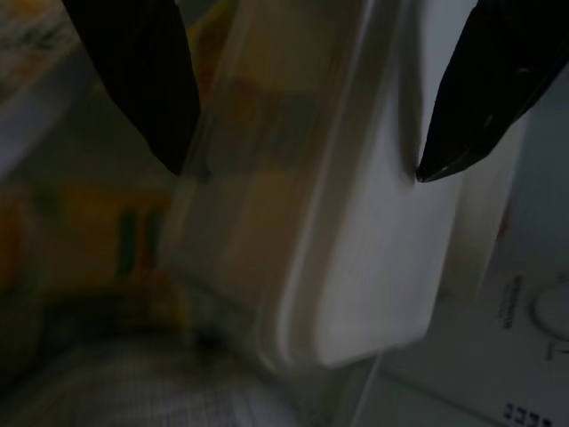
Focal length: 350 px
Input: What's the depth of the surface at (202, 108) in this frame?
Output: 0.091 m, roughly.
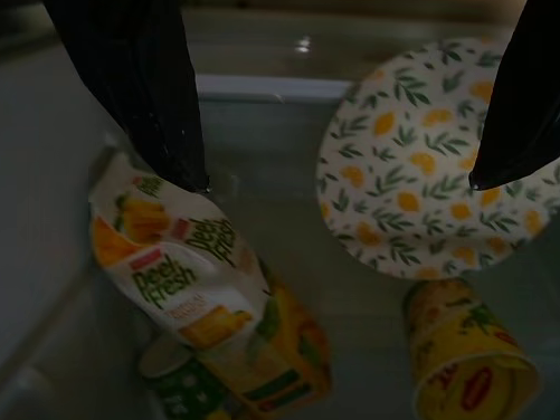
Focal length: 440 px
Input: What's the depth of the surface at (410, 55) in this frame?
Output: 0.190 m, roughly.
